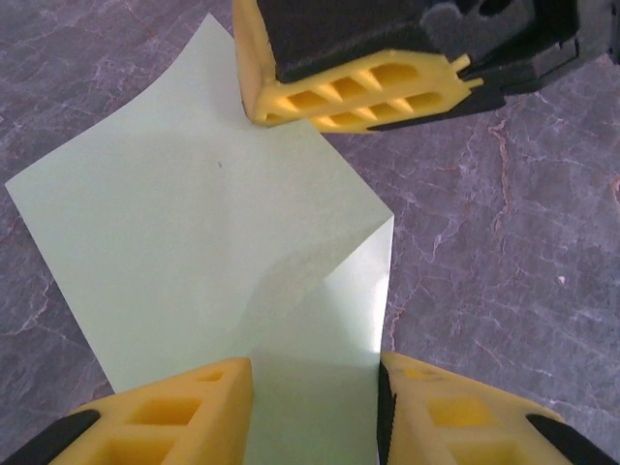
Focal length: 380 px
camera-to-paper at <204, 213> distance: 0.125m
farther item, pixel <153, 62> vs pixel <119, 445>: pixel <153, 62>
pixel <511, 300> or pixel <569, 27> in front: pixel <569, 27>
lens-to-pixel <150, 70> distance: 0.177m
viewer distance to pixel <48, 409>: 0.112m
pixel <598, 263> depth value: 0.170m
